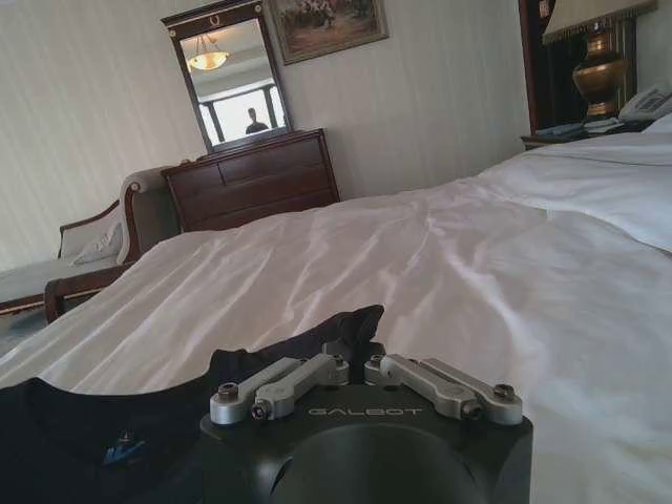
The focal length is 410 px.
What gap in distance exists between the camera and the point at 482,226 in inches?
33.13

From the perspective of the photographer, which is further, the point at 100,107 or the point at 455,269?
the point at 100,107

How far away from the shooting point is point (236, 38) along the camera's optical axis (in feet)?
9.842

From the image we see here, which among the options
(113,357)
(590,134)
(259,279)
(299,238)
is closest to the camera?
(113,357)

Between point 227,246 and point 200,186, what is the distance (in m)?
1.890

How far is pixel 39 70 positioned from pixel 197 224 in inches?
68.80

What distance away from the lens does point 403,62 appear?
3.073 meters

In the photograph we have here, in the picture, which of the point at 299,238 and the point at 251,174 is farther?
the point at 251,174

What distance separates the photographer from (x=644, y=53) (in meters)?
1.918

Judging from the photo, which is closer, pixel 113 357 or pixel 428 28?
pixel 113 357

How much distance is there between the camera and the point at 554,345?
403mm

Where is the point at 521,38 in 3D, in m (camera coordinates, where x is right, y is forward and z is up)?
(1.392, 2.993, 1.598)

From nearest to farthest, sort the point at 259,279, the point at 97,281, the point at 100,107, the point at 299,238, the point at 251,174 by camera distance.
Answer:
the point at 259,279
the point at 299,238
the point at 97,281
the point at 251,174
the point at 100,107

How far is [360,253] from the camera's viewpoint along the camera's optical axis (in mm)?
835

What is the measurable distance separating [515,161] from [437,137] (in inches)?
84.94

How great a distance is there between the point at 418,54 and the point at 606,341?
312.5 cm

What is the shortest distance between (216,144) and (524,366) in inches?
125.07

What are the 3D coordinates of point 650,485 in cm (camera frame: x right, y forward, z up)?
(20.2, 26.1, -14.6)

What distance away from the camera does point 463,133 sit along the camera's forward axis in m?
3.219

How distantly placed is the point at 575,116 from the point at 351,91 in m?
1.647

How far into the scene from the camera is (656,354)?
358mm

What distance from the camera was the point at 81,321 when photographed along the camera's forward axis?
81.3 centimetres

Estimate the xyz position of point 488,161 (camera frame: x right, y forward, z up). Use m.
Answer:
(1.250, 3.264, 0.754)
